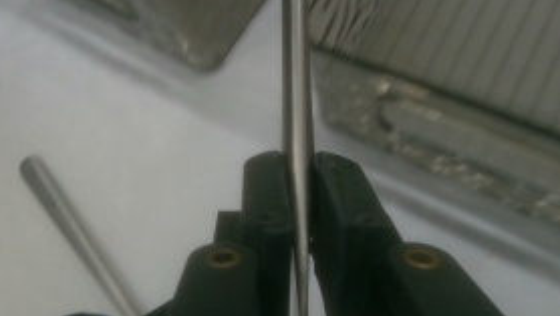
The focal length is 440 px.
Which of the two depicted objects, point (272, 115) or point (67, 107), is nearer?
point (272, 115)

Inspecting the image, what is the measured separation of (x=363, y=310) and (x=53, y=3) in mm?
288

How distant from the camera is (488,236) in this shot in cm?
19.6

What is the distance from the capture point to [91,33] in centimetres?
26.5

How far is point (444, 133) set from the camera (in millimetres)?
168

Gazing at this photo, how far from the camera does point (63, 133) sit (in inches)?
9.69

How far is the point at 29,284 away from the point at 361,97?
192 mm

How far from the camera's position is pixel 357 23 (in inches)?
8.50

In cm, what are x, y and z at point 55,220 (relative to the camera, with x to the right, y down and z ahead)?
(-12.1, 3.4, 23.0)

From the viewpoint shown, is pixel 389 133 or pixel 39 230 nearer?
pixel 389 133

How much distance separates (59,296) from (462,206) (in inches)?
7.92

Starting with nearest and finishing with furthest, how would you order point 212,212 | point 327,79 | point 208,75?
point 327,79
point 212,212
point 208,75

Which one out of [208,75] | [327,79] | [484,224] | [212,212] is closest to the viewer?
[327,79]

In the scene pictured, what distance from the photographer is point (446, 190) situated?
20.5 centimetres

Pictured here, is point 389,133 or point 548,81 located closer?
point 389,133

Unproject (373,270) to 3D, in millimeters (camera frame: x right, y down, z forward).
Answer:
(16, 19, 74)

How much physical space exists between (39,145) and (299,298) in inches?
8.42

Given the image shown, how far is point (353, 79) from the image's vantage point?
0.527 feet

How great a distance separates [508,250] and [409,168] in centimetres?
5.4

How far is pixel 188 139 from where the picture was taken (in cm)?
23.3

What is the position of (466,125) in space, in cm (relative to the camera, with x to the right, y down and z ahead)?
(6.4, -1.1, 15.4)

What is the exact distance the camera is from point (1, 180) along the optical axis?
243 millimetres

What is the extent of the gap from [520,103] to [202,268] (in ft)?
0.642
